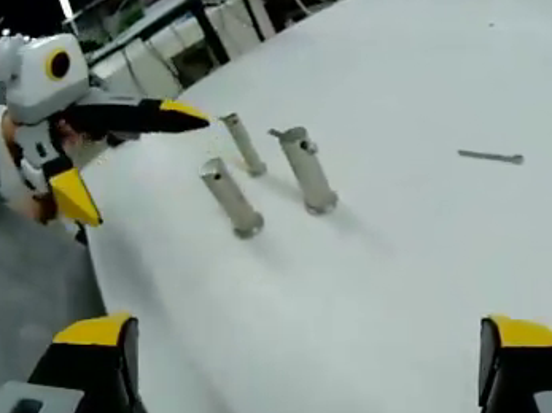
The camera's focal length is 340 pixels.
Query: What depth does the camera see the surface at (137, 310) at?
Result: 24.6 centimeters
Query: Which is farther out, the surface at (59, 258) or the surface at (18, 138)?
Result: the surface at (59, 258)
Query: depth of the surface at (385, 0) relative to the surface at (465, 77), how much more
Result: 33.8 centimeters
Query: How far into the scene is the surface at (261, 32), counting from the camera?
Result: 191.8 centimeters
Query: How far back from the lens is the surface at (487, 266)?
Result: 16.0 centimeters
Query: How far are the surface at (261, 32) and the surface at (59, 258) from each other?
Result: 198.1 centimeters
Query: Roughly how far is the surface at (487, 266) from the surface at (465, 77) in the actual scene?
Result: 23.4 centimeters
